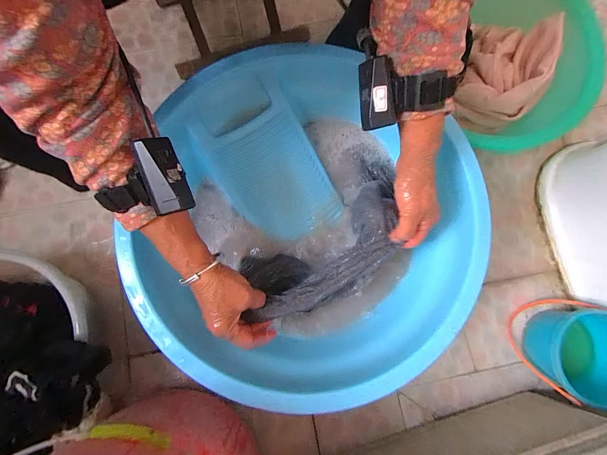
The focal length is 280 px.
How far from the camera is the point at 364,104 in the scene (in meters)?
0.305

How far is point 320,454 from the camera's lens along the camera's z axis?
0.461 meters

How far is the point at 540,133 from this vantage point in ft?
1.540

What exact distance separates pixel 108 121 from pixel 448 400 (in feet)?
2.116

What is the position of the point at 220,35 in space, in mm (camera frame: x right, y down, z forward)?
(-180, -414, 599)

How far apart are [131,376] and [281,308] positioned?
13.35 inches

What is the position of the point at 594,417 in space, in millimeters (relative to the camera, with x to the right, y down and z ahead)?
(406, 265, 388)

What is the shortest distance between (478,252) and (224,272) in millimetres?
328

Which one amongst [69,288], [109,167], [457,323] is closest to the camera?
[109,167]

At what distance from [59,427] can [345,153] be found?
1.803 feet

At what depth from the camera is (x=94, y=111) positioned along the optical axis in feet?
0.763

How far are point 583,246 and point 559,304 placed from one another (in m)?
0.116

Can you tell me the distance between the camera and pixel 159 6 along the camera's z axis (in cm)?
59.1

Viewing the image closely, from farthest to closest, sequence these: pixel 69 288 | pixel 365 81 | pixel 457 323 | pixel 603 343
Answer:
1. pixel 603 343
2. pixel 69 288
3. pixel 457 323
4. pixel 365 81

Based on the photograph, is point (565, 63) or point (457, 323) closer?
point (457, 323)

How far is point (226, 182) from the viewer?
1.412 ft

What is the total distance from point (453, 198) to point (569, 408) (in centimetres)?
36.5

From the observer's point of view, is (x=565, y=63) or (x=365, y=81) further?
(x=565, y=63)

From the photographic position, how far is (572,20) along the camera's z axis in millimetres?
483

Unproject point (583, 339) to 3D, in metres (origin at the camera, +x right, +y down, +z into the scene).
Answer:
(0.508, 0.203, 0.505)

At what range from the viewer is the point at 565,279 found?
0.522 meters

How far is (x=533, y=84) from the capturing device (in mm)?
460

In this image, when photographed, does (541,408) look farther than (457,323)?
Yes
